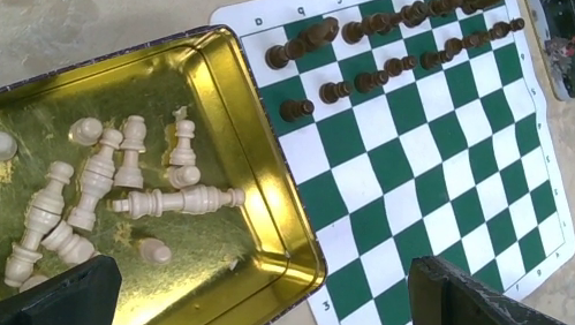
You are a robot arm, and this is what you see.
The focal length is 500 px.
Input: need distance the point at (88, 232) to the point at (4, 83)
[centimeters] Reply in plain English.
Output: The point at (88, 232) and the point at (4, 83) are 9.2 centimeters apart.
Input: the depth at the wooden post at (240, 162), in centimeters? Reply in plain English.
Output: There isn't a wooden post in this view.
